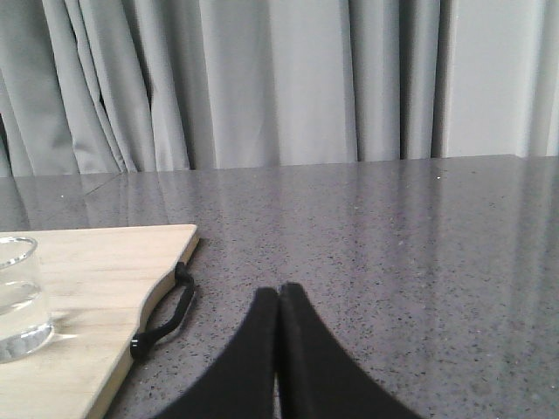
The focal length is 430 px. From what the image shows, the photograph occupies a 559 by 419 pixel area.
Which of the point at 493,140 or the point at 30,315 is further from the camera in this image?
the point at 493,140

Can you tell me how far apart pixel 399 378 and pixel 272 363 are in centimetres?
19.0

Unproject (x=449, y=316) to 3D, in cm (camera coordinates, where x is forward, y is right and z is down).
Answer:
(29.5, 11.4, 7.9)

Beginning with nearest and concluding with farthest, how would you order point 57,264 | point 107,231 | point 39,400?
1. point 39,400
2. point 57,264
3. point 107,231

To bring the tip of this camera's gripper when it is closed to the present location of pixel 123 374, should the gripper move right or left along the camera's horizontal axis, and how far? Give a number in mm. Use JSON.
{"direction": "left", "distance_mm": 94}

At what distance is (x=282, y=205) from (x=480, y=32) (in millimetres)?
421

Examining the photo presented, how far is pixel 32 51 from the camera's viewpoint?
28.11 inches

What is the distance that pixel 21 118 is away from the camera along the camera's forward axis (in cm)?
73.3

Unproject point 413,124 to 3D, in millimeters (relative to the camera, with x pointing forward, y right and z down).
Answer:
(720, 219, -128)

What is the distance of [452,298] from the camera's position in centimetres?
31.6

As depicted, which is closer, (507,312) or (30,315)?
(30,315)

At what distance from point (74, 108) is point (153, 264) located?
49.0cm

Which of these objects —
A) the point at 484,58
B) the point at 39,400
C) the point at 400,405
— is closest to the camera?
the point at 400,405

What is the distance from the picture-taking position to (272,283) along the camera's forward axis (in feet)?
1.164

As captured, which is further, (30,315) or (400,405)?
(30,315)

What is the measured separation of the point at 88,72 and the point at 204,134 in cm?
20.6

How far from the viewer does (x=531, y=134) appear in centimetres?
69.4

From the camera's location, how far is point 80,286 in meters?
0.334

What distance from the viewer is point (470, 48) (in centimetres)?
67.2

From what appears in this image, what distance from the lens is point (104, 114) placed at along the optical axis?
72.4 centimetres

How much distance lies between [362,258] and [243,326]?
308 millimetres

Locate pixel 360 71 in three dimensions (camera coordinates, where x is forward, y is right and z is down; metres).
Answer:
(0.700, 0.126, -0.211)

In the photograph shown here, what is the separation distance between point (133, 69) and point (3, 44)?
0.670 ft

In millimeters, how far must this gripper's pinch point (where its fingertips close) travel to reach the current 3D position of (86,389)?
160

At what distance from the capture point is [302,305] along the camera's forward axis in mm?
100

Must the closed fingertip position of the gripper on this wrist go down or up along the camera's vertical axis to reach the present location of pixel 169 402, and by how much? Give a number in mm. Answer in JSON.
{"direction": "down", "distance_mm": 79}

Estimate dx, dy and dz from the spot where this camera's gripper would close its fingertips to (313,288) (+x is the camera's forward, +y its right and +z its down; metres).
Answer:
(0.224, 0.023, 0.038)
